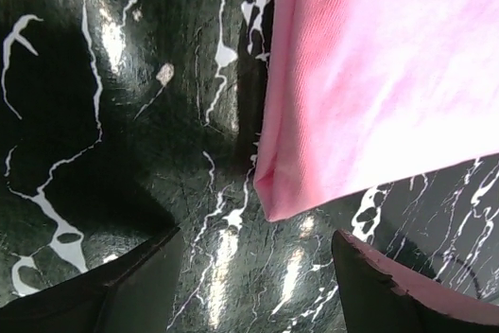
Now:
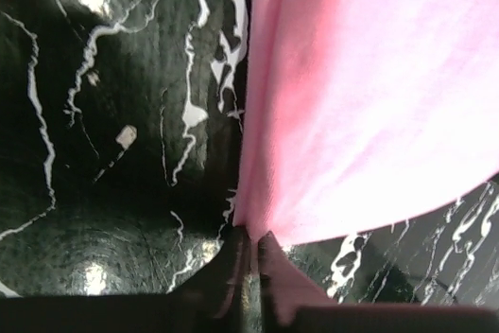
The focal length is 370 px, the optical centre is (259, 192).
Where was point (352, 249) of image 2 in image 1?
[372, 204]
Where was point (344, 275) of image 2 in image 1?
[364, 232]
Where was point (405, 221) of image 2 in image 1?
[424, 178]
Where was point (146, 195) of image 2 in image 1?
[181, 133]
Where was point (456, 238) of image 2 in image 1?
[475, 202]
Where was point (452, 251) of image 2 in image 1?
[470, 215]
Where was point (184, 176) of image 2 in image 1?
[216, 117]
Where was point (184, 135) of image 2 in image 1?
[216, 76]
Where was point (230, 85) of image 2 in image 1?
[258, 27]
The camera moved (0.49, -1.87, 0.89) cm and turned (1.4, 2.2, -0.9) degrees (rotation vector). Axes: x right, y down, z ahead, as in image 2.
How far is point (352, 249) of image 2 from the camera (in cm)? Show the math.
Match in image 1: (372, 204)
Lens distortion: small
With the camera's turn undone = (372, 204) rotated by (-1.4, -2.2, 0.9) degrees = (356, 215)
Disparity in y = 215 - 249 = -34 px
Pixels from centre = 215 - 192 = 23 px
Depth = (focal length * move down - pixels from centre * move ahead) / disparity = (370 * (-1.87) - 23 * 0.89) / (-34) = (-691.9 - 20.47) / (-34) = -712.37 / (-34) = 21.0 cm
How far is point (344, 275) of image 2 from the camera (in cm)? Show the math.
Match in image 1: (364, 232)
Lens distortion: small
With the camera's turn undone = (364, 232) rotated by (-1.4, -2.2, 0.9) degrees = (348, 242)
Disparity in y = 242 - 275 = -33 px
Pixels from centre = 242 - 192 = 50 px
Depth = (focal length * move down - pixels from centre * move ahead) / disparity = (370 * (-1.87) - 50 * 0.89) / (-33) = (-691.9 - 44.5) / (-33) = -736.4 / (-33) = 22.3 cm
